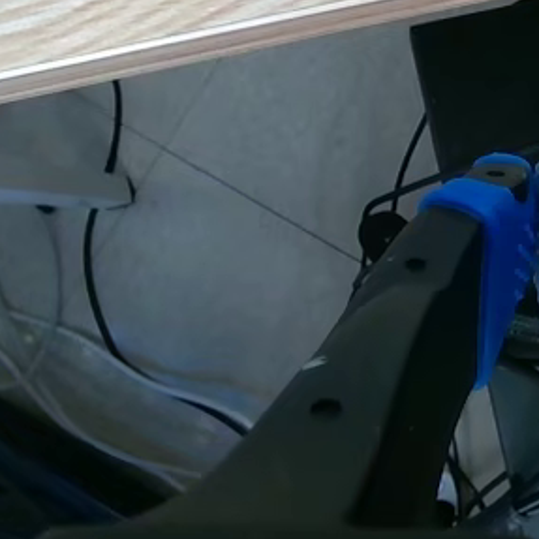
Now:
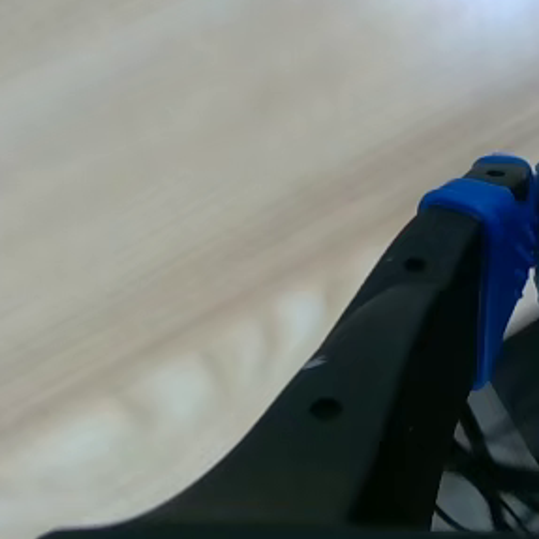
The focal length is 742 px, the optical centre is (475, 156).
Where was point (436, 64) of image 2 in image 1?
out of view
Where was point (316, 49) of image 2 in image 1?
out of view
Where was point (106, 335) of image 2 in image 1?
out of view
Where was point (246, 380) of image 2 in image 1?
out of view
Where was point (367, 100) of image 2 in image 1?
out of view
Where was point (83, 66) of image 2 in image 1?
out of view
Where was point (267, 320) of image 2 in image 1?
out of view
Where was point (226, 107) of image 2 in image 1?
out of view
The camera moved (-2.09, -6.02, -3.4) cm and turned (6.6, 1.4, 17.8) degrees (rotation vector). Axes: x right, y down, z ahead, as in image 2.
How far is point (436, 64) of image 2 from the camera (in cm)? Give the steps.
Same point in image 1: out of view, so can't triangulate
Depth ≈ 20.3 cm
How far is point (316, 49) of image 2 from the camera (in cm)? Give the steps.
Same point in image 1: out of view, so can't triangulate
Depth ≈ 20.2 cm
